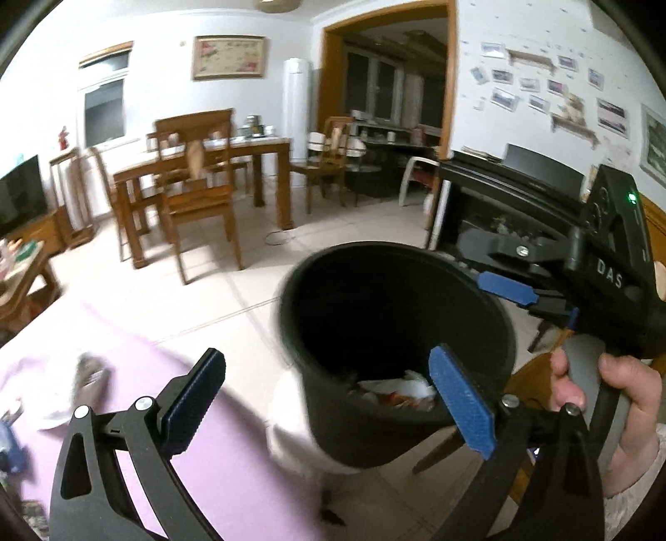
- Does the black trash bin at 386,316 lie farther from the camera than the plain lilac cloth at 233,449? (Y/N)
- Y
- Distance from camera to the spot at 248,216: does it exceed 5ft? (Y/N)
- Y
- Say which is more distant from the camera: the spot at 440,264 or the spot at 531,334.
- Probably the spot at 531,334.
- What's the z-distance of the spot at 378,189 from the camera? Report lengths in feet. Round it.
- 10ft.
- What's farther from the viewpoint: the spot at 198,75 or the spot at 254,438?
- I think the spot at 198,75.
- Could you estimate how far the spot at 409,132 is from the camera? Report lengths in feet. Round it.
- Looks like 12ft.
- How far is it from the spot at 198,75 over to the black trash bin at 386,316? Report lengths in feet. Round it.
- That's roughly 12ft.
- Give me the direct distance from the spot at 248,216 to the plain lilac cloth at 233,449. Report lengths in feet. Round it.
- Estimated: 8ft.
